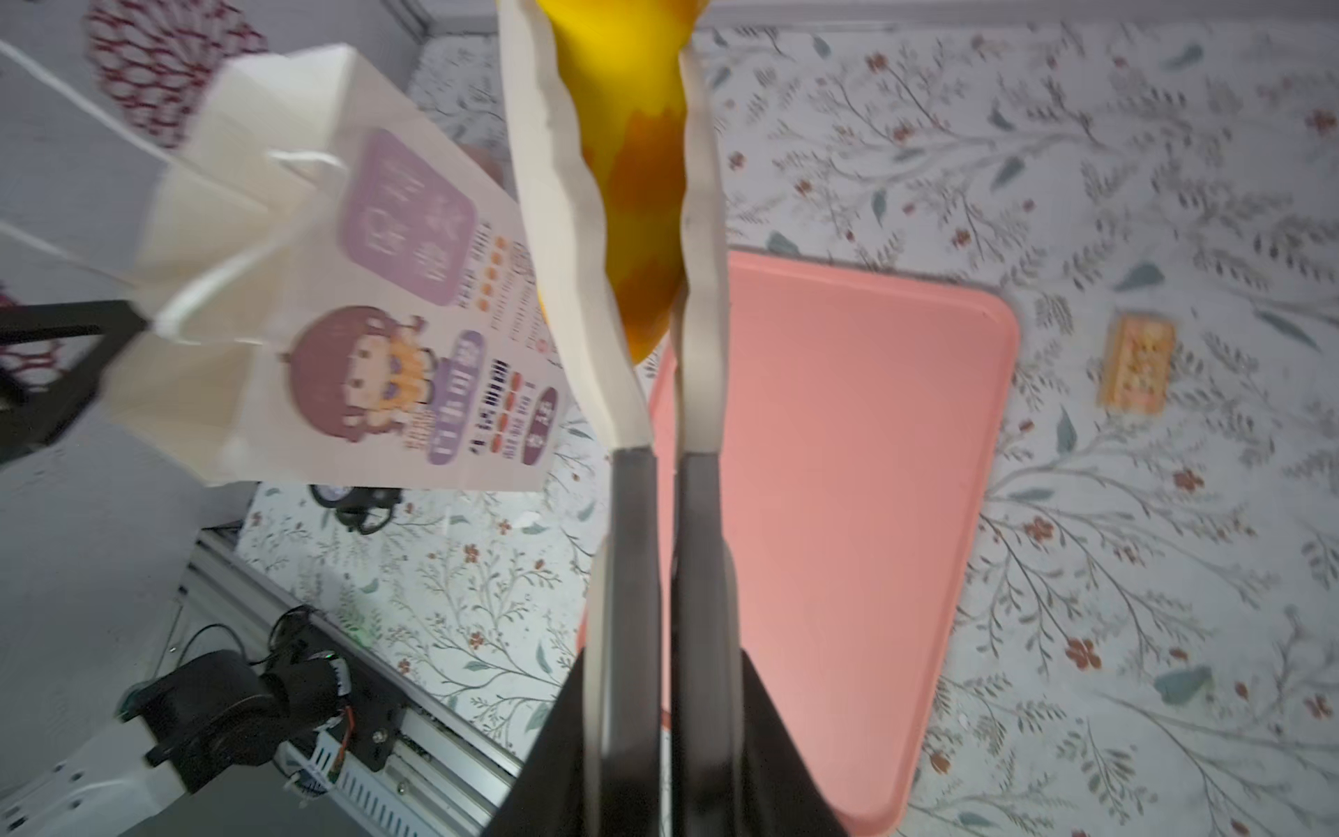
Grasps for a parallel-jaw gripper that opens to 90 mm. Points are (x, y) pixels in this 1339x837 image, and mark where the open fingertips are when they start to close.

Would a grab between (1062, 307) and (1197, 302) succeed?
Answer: No

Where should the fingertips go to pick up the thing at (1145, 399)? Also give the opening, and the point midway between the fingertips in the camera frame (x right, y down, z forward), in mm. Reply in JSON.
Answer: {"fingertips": [[1087, 360], [1180, 374]], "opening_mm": 51, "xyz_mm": [324, -26, 324]}

